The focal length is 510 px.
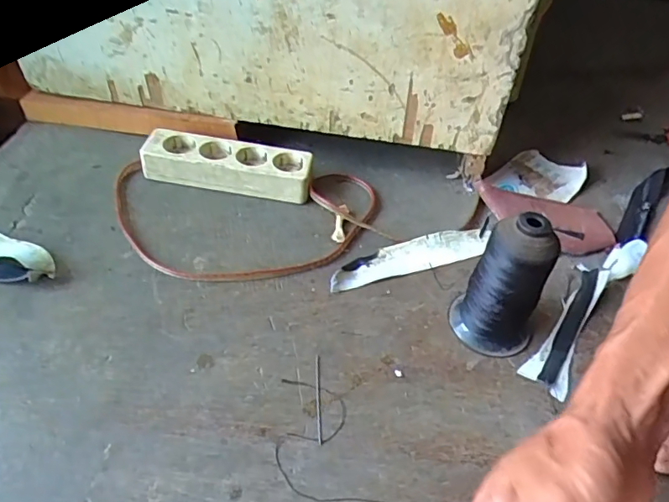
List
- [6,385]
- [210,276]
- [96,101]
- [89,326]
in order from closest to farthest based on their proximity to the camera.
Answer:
[6,385]
[89,326]
[210,276]
[96,101]

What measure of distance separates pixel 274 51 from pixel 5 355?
0.40 meters

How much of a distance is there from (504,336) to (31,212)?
20.09 inches

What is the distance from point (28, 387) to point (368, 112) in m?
0.44

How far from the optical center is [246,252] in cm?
54.8

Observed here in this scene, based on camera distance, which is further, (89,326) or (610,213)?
(610,213)

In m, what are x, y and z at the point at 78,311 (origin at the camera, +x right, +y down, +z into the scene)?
(-0.240, 0.056, 0.479)

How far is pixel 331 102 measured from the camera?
0.60 meters

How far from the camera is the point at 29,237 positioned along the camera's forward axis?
1.755 ft

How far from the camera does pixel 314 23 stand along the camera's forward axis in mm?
534

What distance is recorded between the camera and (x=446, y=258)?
22.48 inches

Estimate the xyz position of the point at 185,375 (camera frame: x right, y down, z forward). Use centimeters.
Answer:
(-12.9, 10.8, 44.3)

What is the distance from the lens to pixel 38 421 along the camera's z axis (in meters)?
0.40

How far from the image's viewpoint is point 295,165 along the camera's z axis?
24.38 inches

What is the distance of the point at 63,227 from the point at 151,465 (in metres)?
0.29

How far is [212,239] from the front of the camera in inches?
21.85

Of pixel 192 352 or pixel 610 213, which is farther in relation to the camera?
pixel 610 213

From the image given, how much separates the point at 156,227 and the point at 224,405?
9.00 inches

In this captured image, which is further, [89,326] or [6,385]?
[89,326]

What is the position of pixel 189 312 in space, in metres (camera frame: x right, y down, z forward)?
(-0.139, 0.059, 0.490)

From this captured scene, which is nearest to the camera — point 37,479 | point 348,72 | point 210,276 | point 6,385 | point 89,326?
point 37,479

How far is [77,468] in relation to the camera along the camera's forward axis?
1.255 feet

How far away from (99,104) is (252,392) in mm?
438
